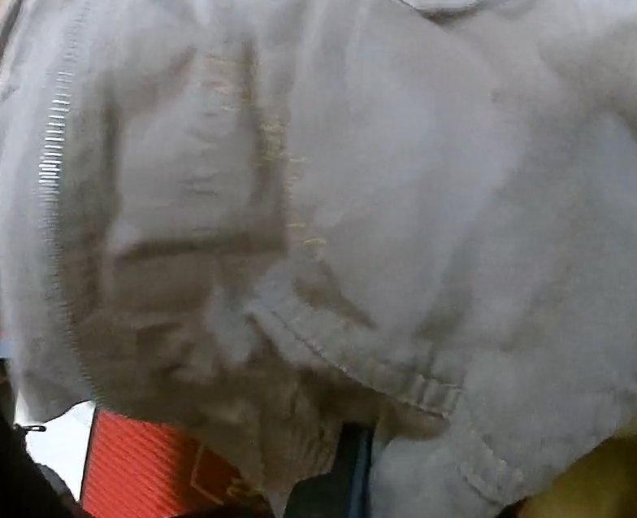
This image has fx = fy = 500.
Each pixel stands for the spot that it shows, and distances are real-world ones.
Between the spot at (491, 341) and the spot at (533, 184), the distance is 3cm.
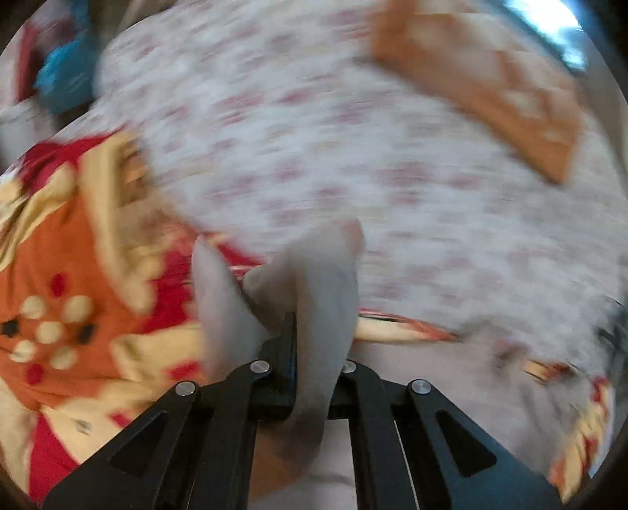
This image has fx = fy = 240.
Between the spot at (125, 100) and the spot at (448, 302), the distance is 66cm.
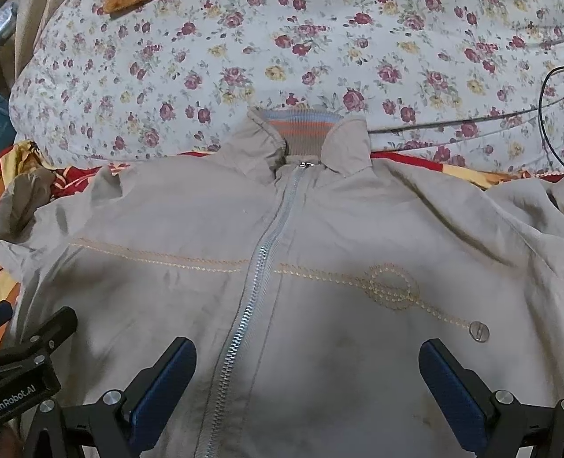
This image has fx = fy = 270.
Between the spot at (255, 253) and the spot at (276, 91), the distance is 23cm.
